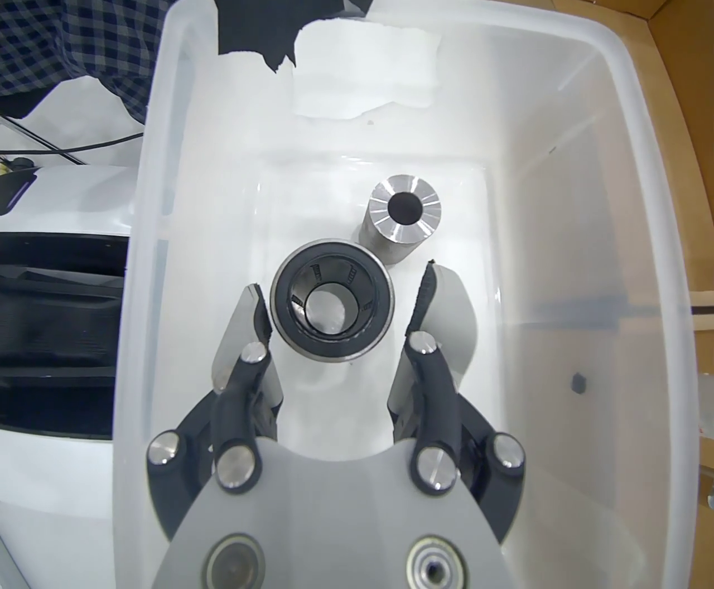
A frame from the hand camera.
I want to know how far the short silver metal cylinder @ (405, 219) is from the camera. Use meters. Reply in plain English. Looks like 0.135 meters.
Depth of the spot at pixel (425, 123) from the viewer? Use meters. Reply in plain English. About 0.161 meters.
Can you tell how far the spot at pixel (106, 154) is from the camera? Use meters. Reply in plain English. It's roughly 0.751 meters from the lens.
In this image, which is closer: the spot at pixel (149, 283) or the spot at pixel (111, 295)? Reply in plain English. The spot at pixel (149, 283) is closer.
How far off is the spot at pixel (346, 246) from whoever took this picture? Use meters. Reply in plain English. 0.112 meters from the camera.
